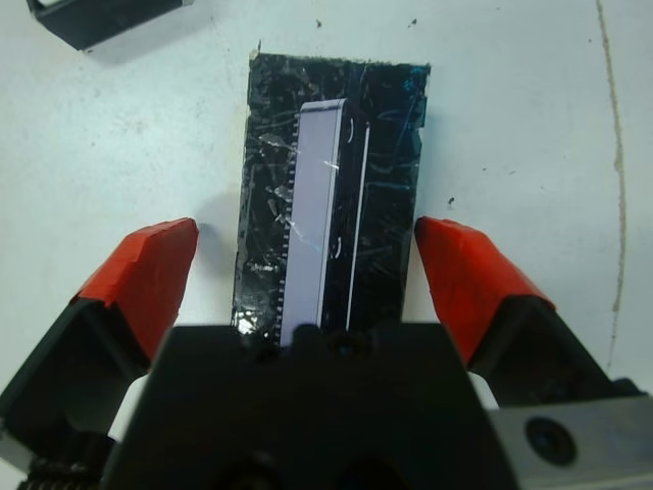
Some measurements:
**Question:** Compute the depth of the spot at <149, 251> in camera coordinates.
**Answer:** 0.089 m, roughly.

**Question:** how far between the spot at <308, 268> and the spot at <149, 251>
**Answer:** It's about 0.048 m.

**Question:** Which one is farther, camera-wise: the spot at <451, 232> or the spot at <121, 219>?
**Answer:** The spot at <121, 219> is the farther one.

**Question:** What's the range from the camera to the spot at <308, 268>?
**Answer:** Its depth is about 0.100 m.

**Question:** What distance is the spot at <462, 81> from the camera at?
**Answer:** Close to 0.115 m.

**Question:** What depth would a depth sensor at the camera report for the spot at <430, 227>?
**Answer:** I'd say 0.106 m.

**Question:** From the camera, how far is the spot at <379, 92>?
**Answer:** About 0.093 m.

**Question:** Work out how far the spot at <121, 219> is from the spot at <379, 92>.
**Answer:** It's about 0.109 m.

